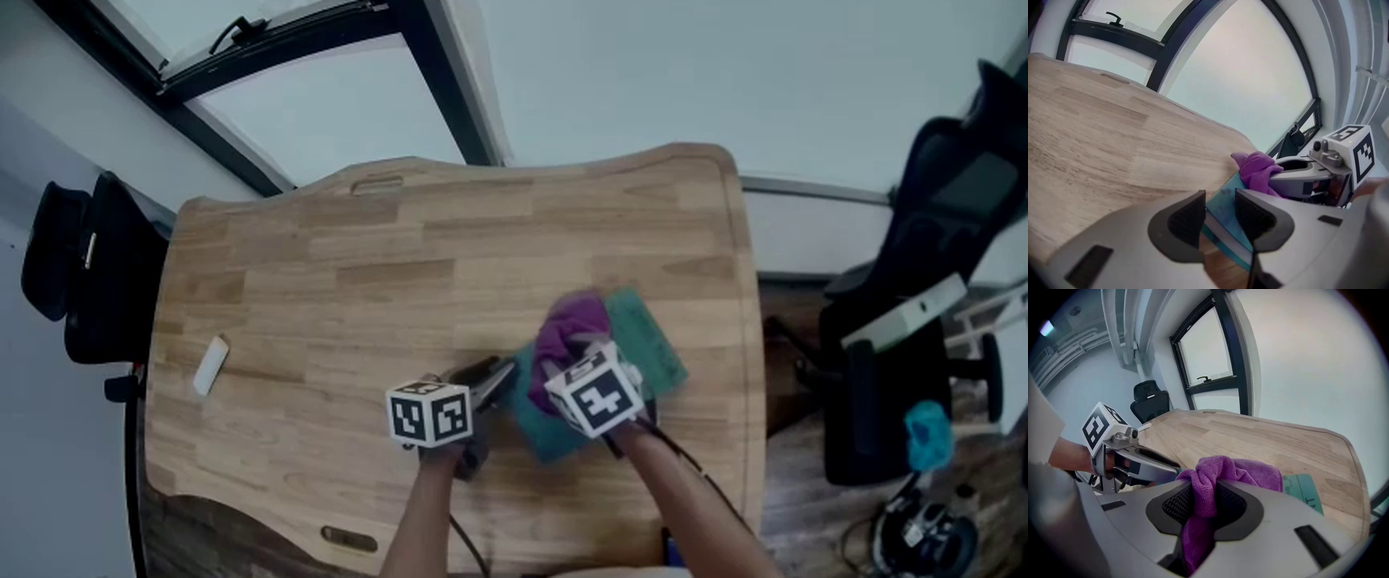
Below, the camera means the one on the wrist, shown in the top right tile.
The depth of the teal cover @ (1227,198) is 4.4in.
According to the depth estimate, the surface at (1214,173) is 6.9in from the camera.
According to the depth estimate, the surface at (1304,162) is 4.8in from the camera.
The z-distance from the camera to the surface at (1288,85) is 29.0in.
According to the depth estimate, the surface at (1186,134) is 8.8in from the camera.
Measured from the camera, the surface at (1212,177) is 6.5in away.
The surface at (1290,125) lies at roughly 43.7in from the camera.
